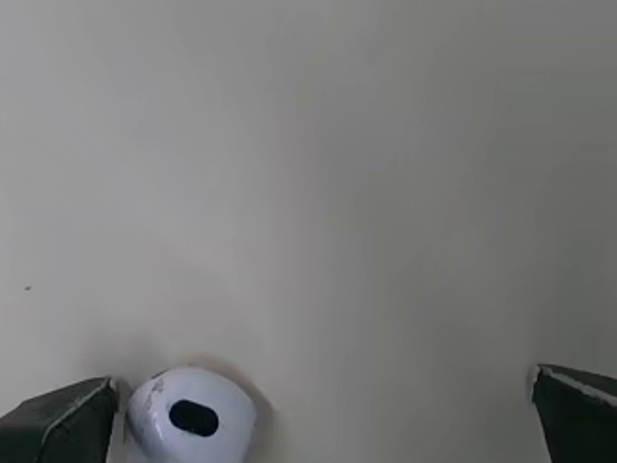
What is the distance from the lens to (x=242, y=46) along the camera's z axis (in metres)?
0.094

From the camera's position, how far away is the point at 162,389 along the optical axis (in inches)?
3.71

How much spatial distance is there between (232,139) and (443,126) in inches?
1.05

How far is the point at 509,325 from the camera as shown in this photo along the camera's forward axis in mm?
100

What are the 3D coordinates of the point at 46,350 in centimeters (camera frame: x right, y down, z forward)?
(-3.6, 1.6, 9.9)

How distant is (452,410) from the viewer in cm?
10.1

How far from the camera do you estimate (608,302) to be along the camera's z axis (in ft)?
0.327

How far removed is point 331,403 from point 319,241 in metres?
0.022

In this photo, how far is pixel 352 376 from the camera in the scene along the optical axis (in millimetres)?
100

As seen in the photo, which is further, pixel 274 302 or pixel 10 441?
pixel 274 302

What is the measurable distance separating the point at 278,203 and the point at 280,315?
1.5cm

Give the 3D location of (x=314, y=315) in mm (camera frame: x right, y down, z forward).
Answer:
(1, 11, 99)

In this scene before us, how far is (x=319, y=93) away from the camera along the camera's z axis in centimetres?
9.5

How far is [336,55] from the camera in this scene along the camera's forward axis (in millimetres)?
95

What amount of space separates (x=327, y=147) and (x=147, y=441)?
4.5cm

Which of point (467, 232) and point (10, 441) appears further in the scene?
point (467, 232)

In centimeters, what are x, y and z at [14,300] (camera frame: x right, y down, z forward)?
(-4.0, 0.9, 9.8)

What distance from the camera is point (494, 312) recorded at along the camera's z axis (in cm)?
10.0
